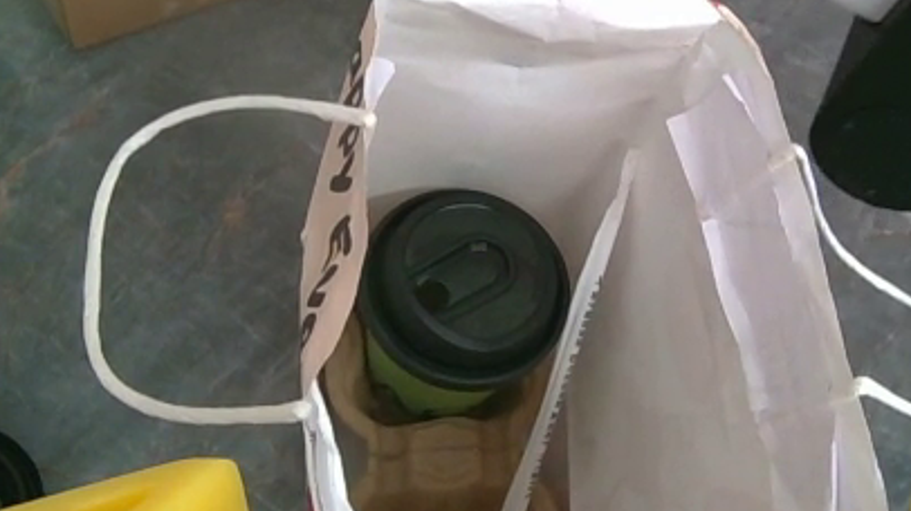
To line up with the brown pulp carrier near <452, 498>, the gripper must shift left.
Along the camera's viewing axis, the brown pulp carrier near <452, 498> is 0.406 m out.
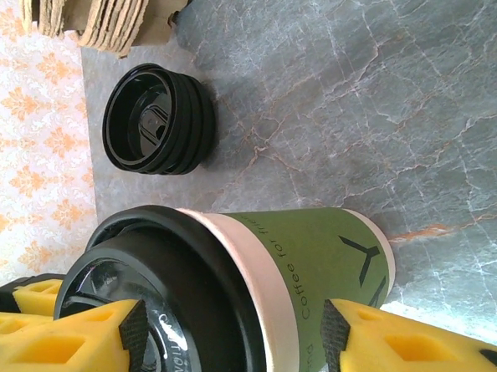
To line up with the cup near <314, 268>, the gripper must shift right.
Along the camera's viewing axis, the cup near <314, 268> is 0.121 m out.
